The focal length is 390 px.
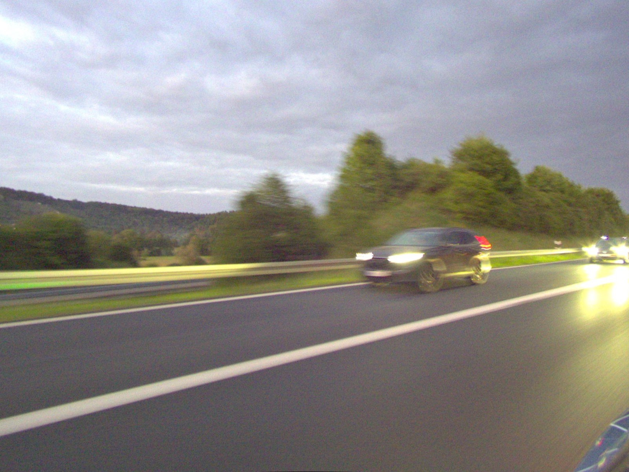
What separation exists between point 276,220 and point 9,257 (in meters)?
39.7

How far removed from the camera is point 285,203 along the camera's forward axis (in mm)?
31324

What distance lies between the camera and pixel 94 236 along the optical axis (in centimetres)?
7470

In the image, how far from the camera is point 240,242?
2800 cm

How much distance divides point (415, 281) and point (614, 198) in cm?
8745

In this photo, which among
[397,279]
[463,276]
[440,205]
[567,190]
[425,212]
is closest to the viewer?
[397,279]

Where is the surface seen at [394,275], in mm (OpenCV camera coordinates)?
(2002, 964, 9801)

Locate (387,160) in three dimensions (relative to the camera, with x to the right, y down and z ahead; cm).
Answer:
(719, -719, 3858)

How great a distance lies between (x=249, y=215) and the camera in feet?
96.0

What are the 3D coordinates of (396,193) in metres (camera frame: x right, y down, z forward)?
(7.89, -3.91, 37.49)

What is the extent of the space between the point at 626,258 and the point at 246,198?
80.3ft

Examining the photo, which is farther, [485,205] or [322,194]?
[485,205]

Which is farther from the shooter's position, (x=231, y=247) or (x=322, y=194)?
(x=231, y=247)

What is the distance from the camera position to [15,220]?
56948mm

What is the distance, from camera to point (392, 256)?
32.0ft

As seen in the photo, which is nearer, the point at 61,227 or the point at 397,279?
the point at 397,279

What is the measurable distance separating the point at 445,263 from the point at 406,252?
4.41ft

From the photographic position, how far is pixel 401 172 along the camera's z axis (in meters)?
37.4

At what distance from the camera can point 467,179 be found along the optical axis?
33106mm

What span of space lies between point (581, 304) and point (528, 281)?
13.1 feet

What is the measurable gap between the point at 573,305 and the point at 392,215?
26.8 meters

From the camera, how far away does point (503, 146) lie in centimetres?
3947

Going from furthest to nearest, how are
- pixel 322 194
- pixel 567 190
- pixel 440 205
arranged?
pixel 567 190
pixel 440 205
pixel 322 194
